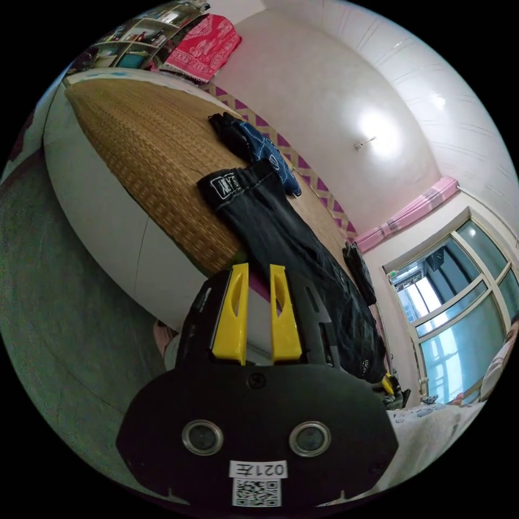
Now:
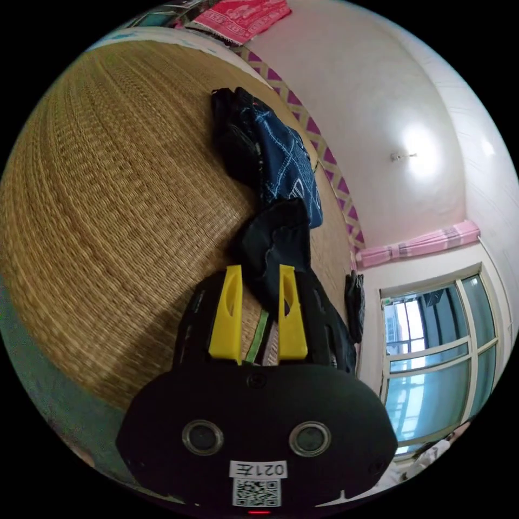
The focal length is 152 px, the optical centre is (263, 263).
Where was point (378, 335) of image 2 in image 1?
[394, 307]
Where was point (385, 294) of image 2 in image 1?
[389, 269]
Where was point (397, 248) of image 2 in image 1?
[386, 225]
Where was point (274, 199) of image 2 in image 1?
[260, 161]
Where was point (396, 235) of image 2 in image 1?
[381, 215]
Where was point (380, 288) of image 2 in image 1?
[383, 265]
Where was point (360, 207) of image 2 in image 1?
[342, 200]
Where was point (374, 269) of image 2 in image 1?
[372, 251]
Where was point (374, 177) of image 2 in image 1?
[346, 168]
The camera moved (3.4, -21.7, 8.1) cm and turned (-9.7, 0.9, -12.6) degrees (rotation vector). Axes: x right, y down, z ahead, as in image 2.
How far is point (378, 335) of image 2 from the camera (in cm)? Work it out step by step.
In image 1: (394, 307)
Lens distortion: too large to triangulate
Depth by eye ≈ 117.2 cm
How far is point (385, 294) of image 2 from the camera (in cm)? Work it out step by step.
In image 1: (389, 269)
Lens distortion: too large to triangulate
Depth by eye ≈ 148.3 cm
